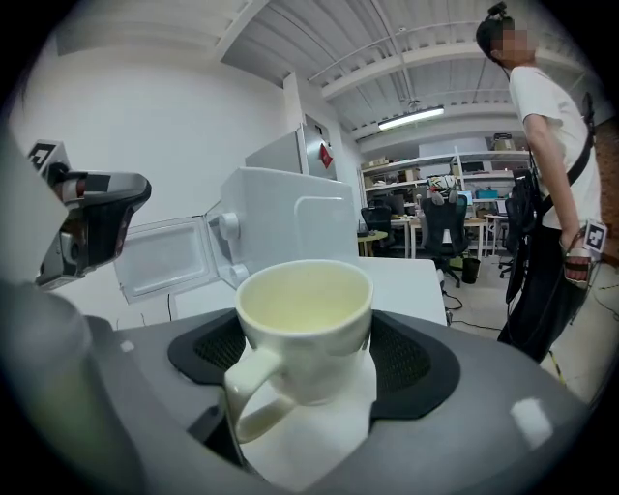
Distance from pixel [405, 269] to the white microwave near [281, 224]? approx. 39.3 centimeters
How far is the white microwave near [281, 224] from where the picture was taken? approx. 20.1 centimeters
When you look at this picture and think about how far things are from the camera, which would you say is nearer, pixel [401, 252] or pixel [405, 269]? pixel [405, 269]
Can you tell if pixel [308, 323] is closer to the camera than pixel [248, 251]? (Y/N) Y
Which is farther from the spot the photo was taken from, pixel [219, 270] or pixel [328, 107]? pixel [328, 107]
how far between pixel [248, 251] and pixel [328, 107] approx. 254.0 centimeters
